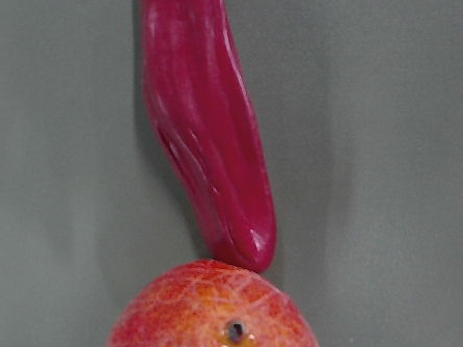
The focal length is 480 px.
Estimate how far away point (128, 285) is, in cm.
21.4
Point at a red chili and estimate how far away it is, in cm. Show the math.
Position in the image: (194, 91)
Opposite edges: (145, 99), (242, 82)
Size in the image = √((242 - 145)² + (99 - 82)²) = 98 px
Real size ≈ 3.5 cm
Depth = focal length · real size / size in the image = 480 · 3.5 / 98 = 17.1 cm
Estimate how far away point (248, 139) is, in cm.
17.2
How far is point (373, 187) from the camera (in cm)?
19.5
